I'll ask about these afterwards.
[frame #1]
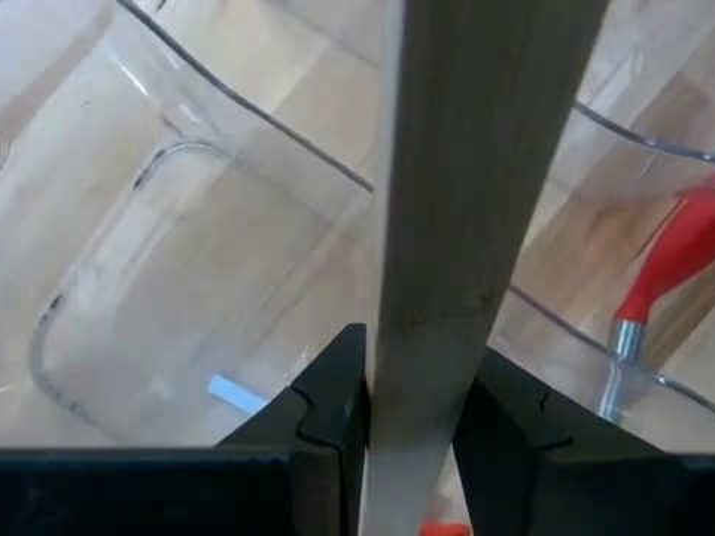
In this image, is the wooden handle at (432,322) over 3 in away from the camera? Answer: No
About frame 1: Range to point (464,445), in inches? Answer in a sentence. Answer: From the lens, point (464,445) is about 3.4 in away.
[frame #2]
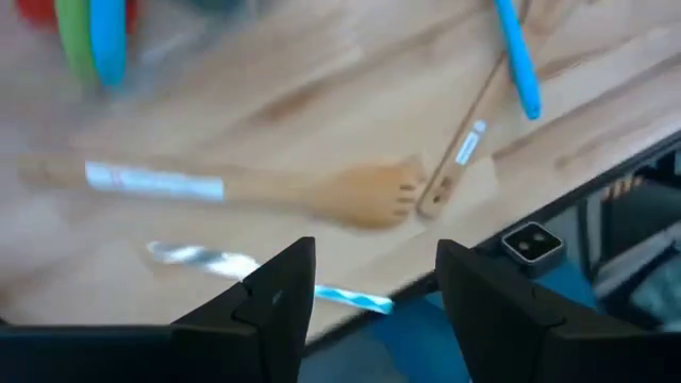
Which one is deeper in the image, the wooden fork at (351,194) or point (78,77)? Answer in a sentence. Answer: In this photo, of point (78,77) and the wooden fork at (351,194), the more distant one is the wooden fork at (351,194).
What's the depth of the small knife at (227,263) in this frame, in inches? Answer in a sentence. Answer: From the viewpoint of this photo, the small knife at (227,263) is 11.5 in away.
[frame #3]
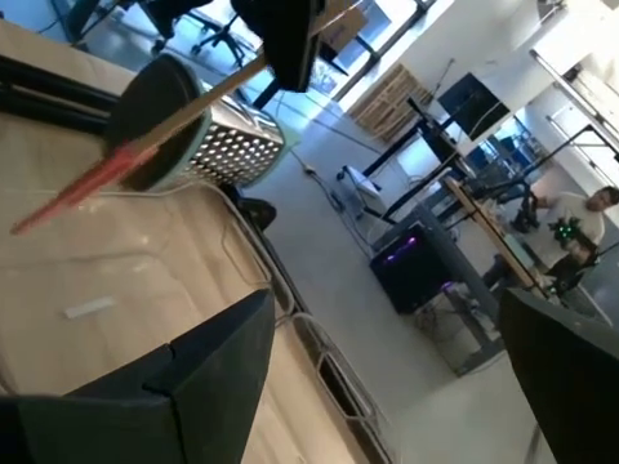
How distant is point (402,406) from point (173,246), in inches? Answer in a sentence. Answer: The distance from point (173,246) to point (402,406) is 81.2 in.
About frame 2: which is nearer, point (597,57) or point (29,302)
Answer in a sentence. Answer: Comparing how far point (597,57) and point (29,302) are from the camera, the nearer is point (29,302).
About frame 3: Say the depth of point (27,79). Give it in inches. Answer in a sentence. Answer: In camera coordinates, point (27,79) has a depth of 20.1 in.
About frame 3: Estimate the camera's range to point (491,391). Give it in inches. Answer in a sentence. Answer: Point (491,391) appears at a camera distance of 123.7 in.
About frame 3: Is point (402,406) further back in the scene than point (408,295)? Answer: No
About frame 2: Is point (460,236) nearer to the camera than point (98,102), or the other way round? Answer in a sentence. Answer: Of the two, point (98,102) and point (460,236), the one nearest the camera is point (98,102).
